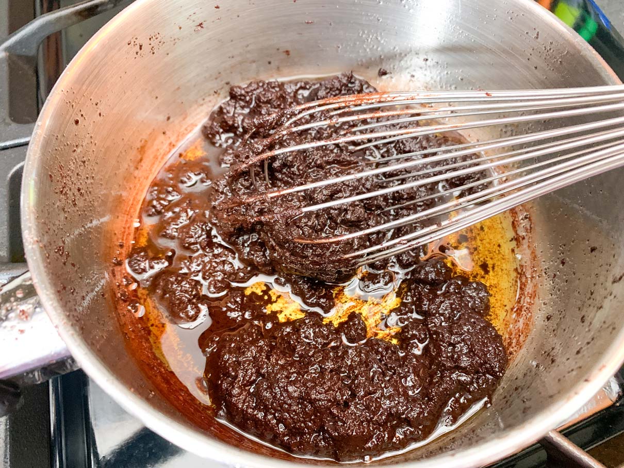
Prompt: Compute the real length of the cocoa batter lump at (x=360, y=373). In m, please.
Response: 0.105 m

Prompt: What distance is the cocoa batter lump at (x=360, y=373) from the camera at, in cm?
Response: 18.9 cm

